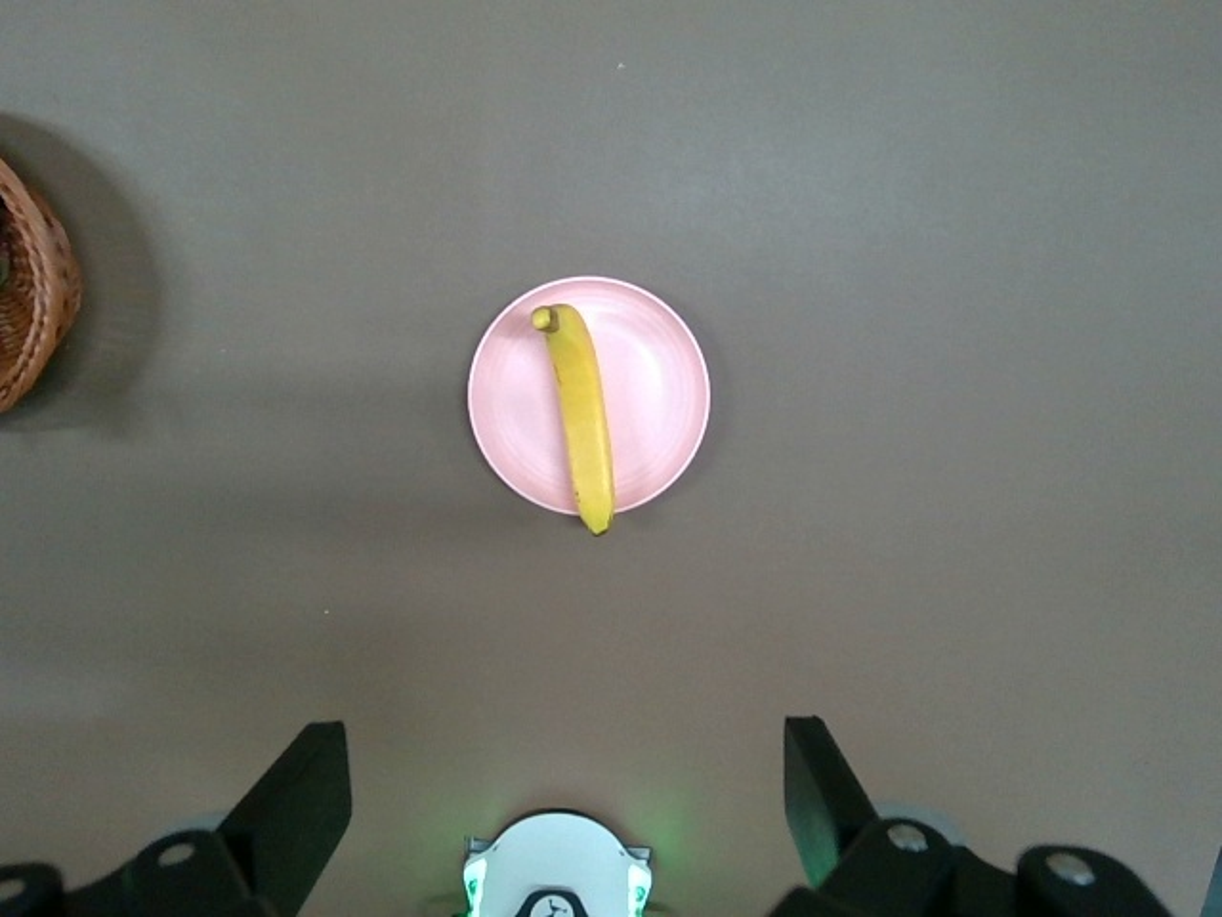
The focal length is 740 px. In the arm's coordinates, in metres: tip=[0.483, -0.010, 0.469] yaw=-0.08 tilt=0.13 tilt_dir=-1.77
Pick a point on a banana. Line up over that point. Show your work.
Banana: at (579, 421)
Going straight down, the gripper lands at: (603, 403)
Offset right in the image ~ -0.019 m
Offset up in the image ~ -0.013 m
Image right, in the arm's axes = (cos(yaw), sin(yaw)) = (cos(-0.08), sin(-0.08)) = (0.997, -0.080)
Image up, in the arm's axes = (-sin(yaw), cos(yaw)) = (0.080, 0.997)
Move = offset right * image right + offset up * image up = -0.019 * (0.997, -0.080) + (-0.013) * (0.080, 0.997) = (-0.020, -0.011) m
Goal = tip + move = (0.483, -0.010) + (-0.020, -0.011) = (0.463, -0.021) m
Length of the move = sqrt((-0.020)**2 + (-0.011)**2) = 0.023 m
Lined up already (within 0.02 m)? 0.023 >= 0.02, so no
